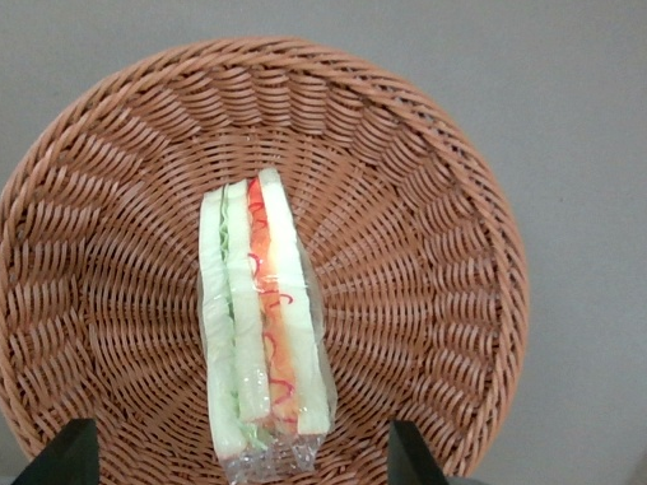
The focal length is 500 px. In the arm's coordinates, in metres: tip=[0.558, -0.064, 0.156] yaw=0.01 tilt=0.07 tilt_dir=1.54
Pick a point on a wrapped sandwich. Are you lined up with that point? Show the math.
Wrapped sandwich: at (261, 327)
Going straight down, the gripper lands at: (252, 396)
Offset right in the image ≈ 0.004 m
Offset up in the image ≈ 0.023 m
Image right, in the arm's axes = (cos(yaw), sin(yaw)) = (cos(0.01), sin(0.01)) = (1.000, 0.010)
Image up, in the arm's axes = (-sin(yaw), cos(yaw)) = (-0.010, 1.000)
Move = offset right · image right + offset up · image up = 0.004 · (1.000, 0.010) + 0.023 · (-0.010, 1.000) = (0.004, 0.023) m
New position = tip + move = (0.558, -0.064) + (0.004, 0.023) = (0.562, -0.041) m
Distance to move = √(0.004² + 0.023²) = 0.023 m
Lined up (within 0.02 m)? 0.023 ≥ 0.02, so no
